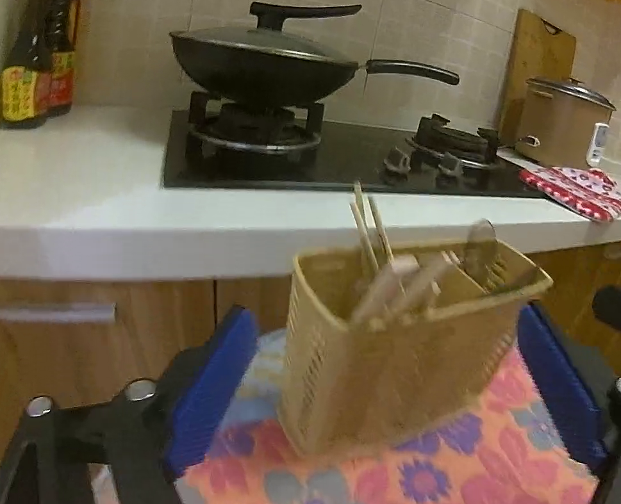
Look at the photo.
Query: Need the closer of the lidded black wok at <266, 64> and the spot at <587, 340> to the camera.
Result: the lidded black wok at <266, 64>
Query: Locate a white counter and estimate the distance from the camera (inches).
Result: <67, 180>, 15 inches
